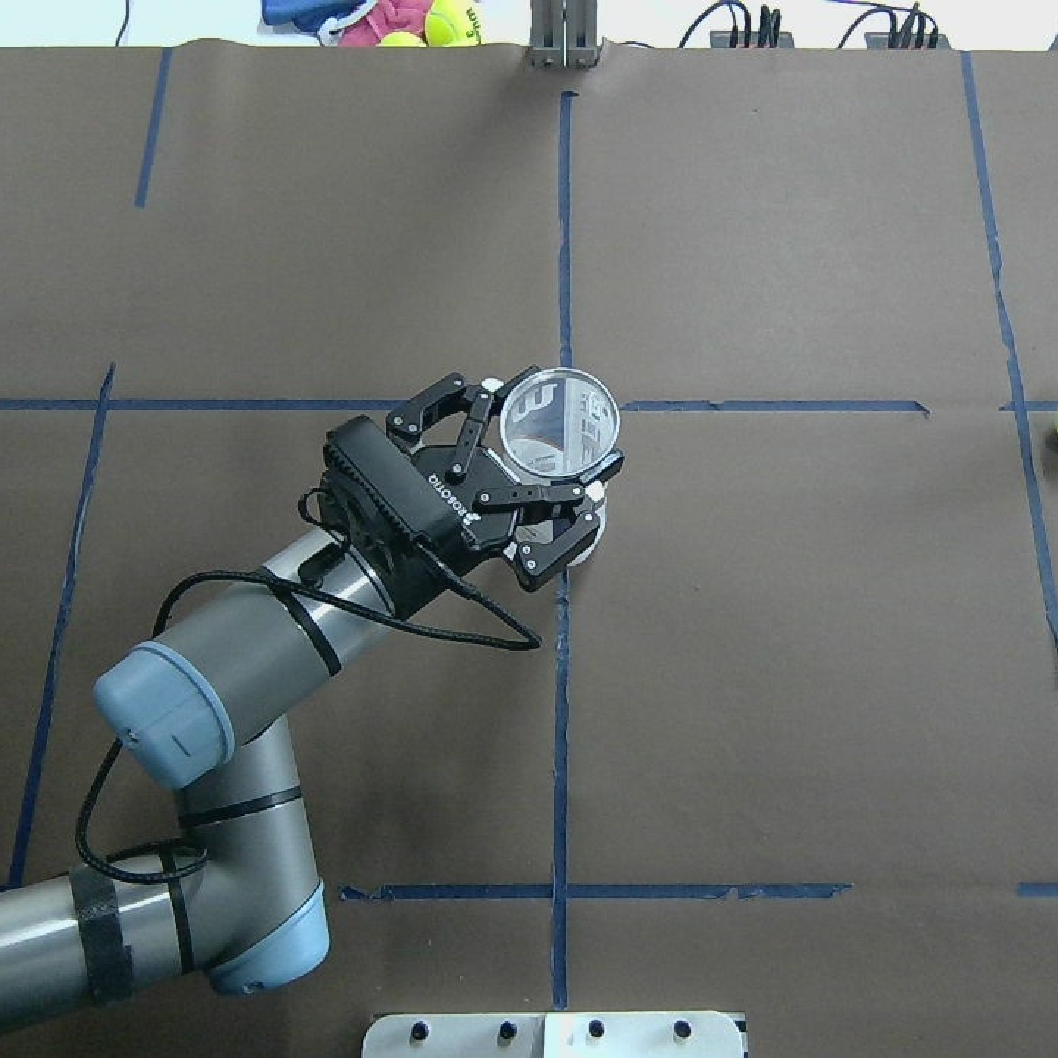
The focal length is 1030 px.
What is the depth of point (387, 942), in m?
0.742
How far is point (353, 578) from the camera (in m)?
0.567
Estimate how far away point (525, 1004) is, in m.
0.729
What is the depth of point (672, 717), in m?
0.799
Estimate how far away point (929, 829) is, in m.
0.773
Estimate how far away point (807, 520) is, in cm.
86.0
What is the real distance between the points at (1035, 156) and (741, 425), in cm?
41.3
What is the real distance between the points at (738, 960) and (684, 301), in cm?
55.3
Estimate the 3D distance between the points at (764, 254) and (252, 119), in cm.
51.6
